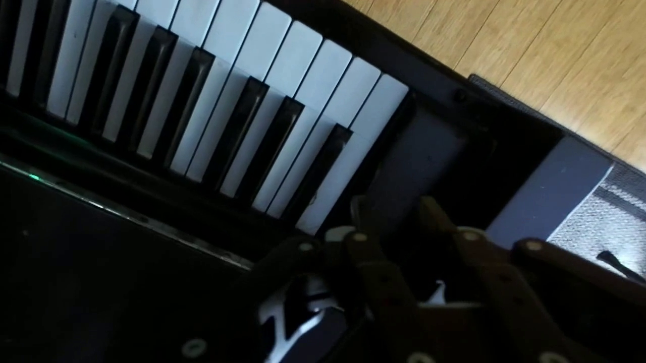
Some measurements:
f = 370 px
* **the grey rug at pixel (604, 226) distance from viewpoint:** 1.17 meters.
* **length (the black key at pixel (162, 42)):** 0.09 meters.
* **the black key at pixel (162, 42) z-depth:** 0.25 meters.
* **depth of the keyboard at pixel (227, 111):** 0.28 meters.
* **dist the grey rug at pixel (604, 226) to the keyboard at pixel (227, 111):** 1.32 meters.
